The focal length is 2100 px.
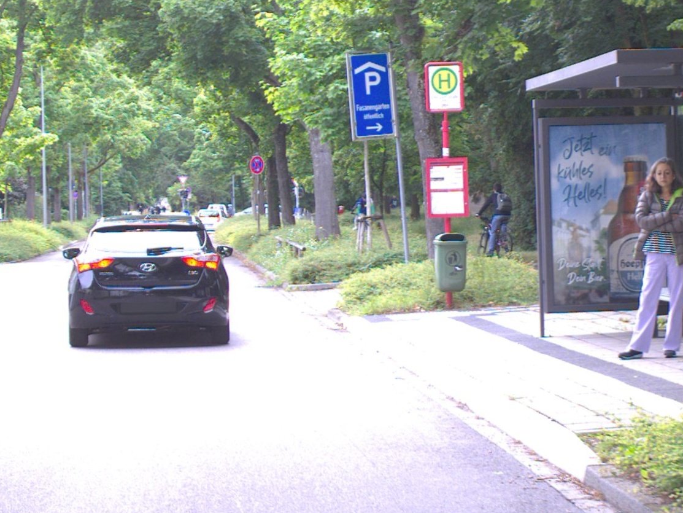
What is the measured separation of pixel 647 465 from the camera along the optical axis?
10.2 metres

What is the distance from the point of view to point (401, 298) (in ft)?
87.3

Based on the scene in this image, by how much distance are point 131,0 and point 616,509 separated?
1647 inches

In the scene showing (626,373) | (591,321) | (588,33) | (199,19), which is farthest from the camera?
(199,19)

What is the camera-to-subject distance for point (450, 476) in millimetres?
11780

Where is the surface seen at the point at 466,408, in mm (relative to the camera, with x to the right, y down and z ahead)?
(918, 1114, 15538)

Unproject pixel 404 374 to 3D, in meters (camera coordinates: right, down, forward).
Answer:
(0.56, 1.04, 18.77)

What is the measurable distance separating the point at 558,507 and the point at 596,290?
32.3 ft

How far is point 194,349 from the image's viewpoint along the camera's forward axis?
2231 cm

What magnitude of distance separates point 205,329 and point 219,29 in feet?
85.1

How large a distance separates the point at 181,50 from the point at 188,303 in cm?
3102

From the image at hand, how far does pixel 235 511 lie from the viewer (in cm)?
1051

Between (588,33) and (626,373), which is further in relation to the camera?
(588,33)

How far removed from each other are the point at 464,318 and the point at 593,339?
14.4 feet

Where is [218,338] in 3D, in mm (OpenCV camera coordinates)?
(-1418, 937, 24293)

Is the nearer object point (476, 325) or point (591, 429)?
point (591, 429)

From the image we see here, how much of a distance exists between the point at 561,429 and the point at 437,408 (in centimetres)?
286

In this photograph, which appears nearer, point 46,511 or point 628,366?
point 46,511

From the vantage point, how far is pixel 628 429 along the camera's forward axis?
1233 centimetres

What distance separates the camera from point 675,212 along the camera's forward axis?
17078 mm

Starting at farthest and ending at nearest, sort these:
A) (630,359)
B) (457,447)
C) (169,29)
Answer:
(169,29) → (630,359) → (457,447)

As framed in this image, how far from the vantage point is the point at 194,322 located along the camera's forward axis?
22.4 metres

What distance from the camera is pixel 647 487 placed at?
1048cm
